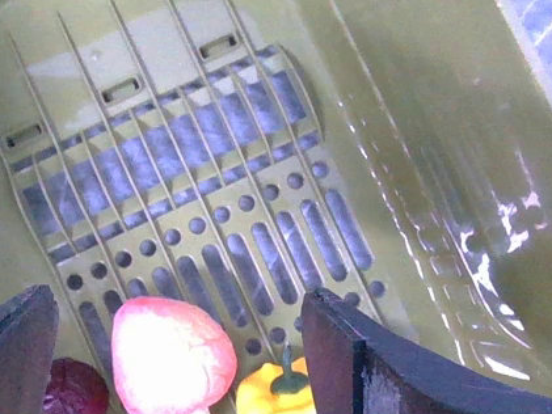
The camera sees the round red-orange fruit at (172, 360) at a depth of 26.7cm.
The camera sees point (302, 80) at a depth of 35.0cm.
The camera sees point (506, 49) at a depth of 21.5cm.
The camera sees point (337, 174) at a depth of 34.8cm.
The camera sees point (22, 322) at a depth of 11.4cm.
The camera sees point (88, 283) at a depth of 32.6cm.
